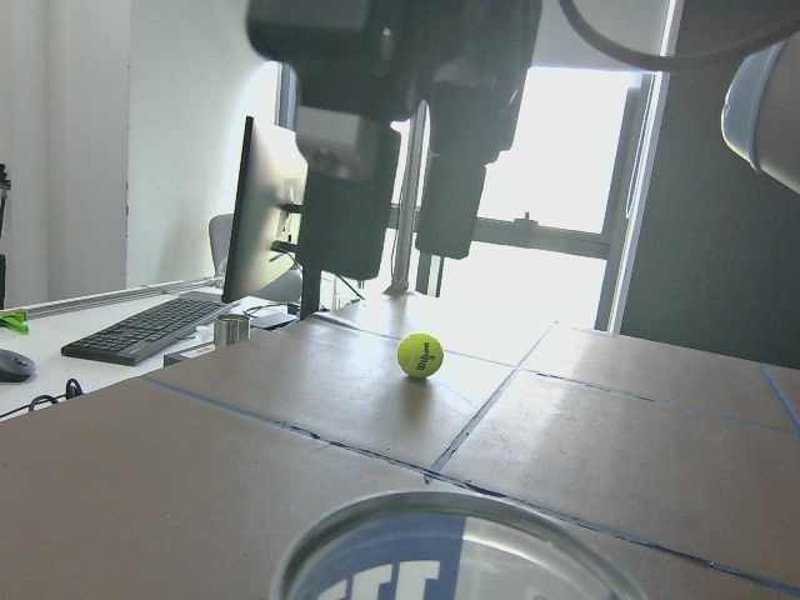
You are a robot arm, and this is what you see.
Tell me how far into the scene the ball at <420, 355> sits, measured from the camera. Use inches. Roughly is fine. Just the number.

32

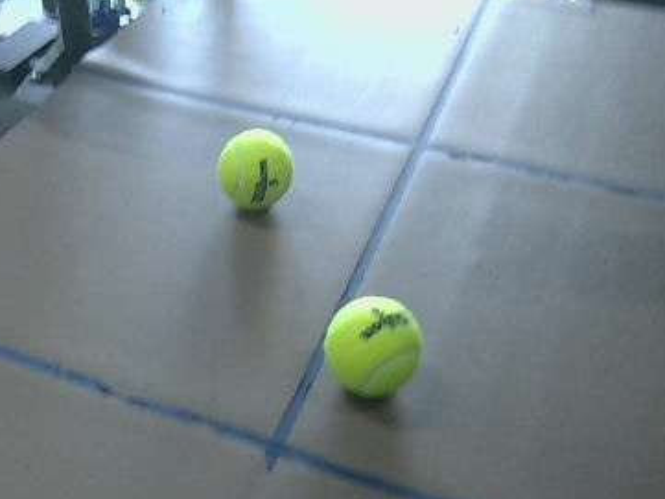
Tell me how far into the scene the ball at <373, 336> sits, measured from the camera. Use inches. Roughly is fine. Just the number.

23

